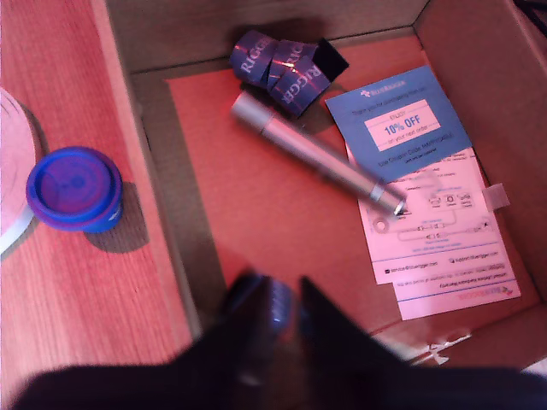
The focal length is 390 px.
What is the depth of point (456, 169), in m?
0.254
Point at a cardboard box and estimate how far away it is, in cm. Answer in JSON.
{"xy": [245, 205], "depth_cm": 22.2}
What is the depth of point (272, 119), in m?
0.220
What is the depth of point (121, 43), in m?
0.203
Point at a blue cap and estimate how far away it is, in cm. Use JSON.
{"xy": [74, 184], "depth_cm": 16.6}
